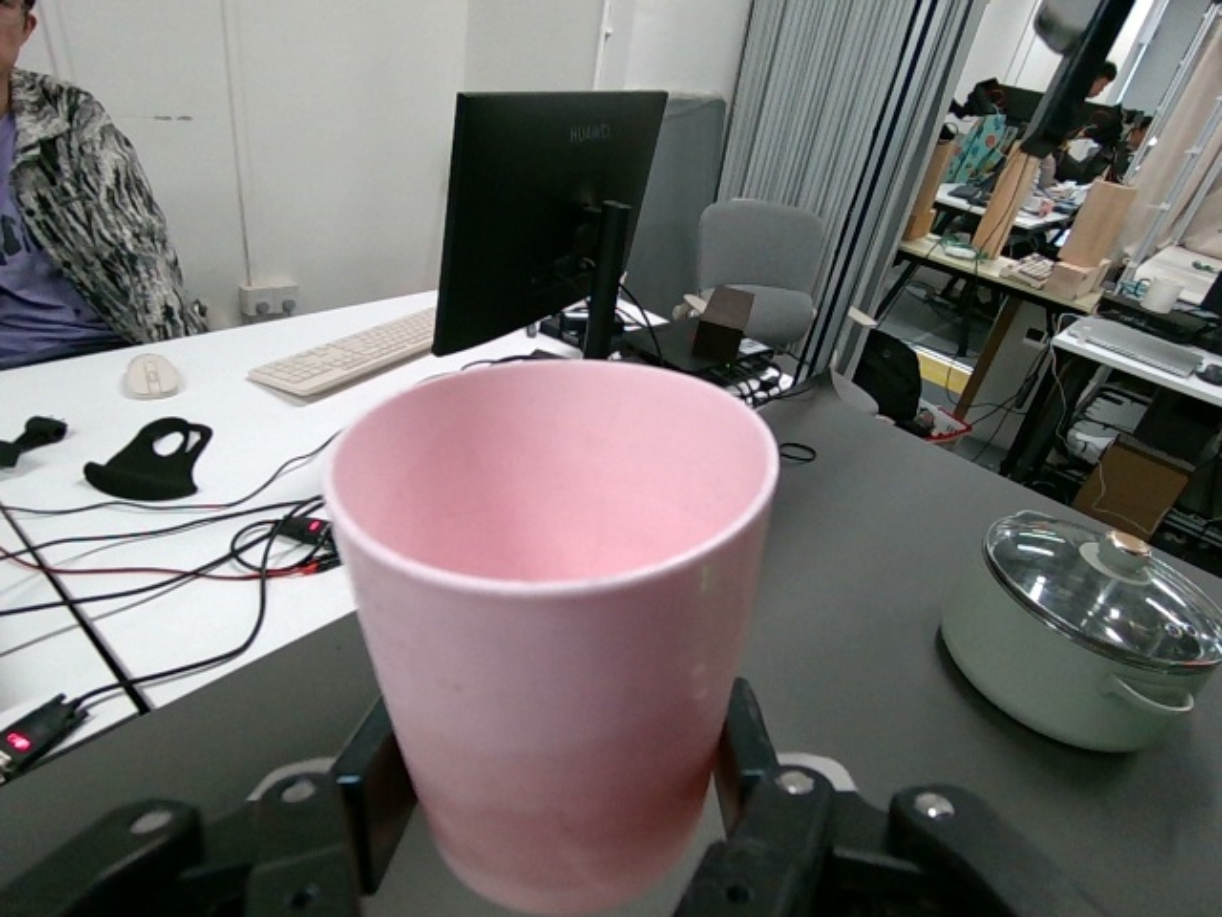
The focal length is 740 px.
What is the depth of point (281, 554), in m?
0.808
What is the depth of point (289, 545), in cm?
82.5
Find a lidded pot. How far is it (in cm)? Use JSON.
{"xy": [1089, 640], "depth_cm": 67.7}
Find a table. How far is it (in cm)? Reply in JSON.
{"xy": [877, 574], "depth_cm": 95.1}
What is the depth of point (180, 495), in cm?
86.3
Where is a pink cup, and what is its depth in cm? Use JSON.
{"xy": [554, 612], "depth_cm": 8.8}
